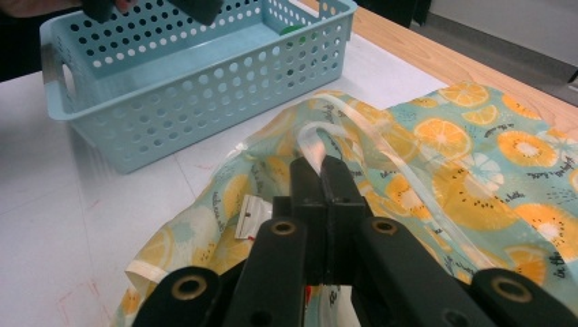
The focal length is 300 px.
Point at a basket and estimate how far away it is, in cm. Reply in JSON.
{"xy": [135, 106], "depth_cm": 23.9}
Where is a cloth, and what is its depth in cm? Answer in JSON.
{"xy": [462, 130], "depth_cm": 28.2}
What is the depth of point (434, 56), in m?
0.408
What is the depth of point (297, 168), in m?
0.111
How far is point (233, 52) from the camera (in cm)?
41.7
